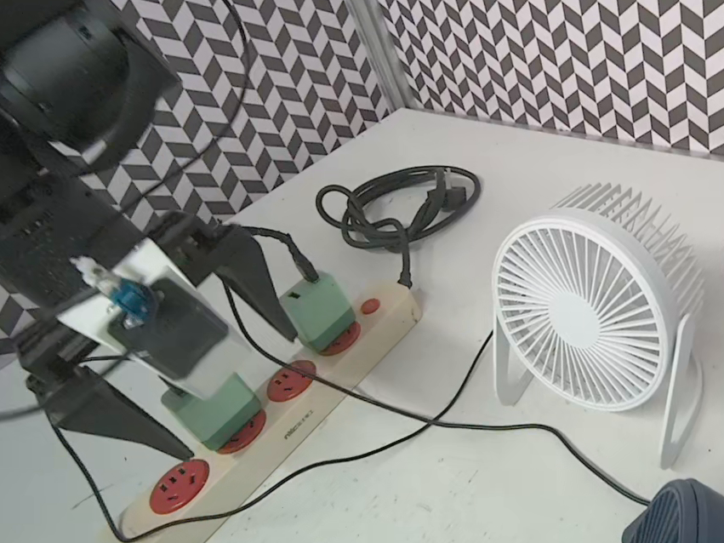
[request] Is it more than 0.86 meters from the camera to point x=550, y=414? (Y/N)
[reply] N
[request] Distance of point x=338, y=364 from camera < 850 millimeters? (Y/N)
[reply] Y
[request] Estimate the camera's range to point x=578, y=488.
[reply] 33.6 centimeters from the camera.
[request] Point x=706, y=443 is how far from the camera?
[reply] Roughly 31.5 centimeters from the viewpoint.
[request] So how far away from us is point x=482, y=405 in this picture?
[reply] It's 41.3 centimeters away.
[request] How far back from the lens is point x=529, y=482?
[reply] Its depth is about 35.6 centimeters.
